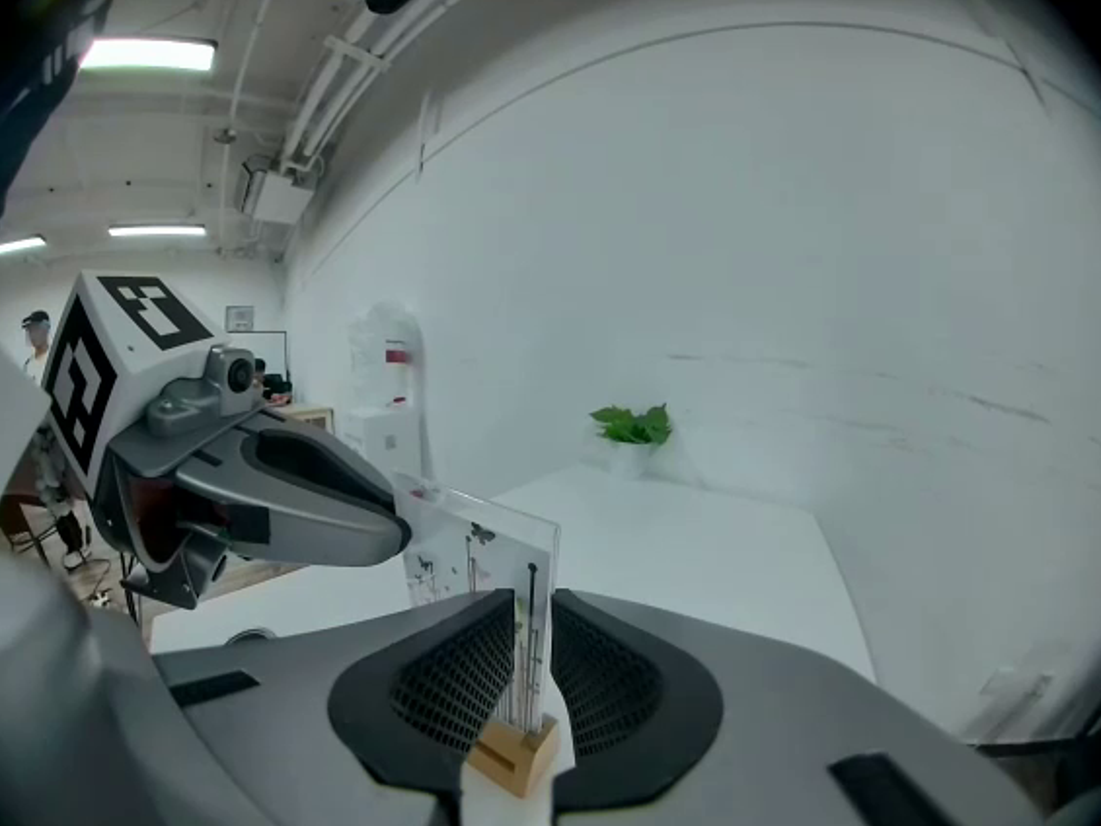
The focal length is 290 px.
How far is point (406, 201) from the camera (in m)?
1.206
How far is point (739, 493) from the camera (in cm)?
60.4
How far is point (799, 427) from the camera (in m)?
0.512
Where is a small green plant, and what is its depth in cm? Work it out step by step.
Position in the image: (620, 427)
Endpoints: (601, 425), (669, 423)
Size in the image = √((669 - 601)² + (425 - 423)²) = 68 px
Actual size ≈ 16.2 cm
Distance = focal length · actual size / size in the image = 290 · 16.2 / 68 = 69.1 cm
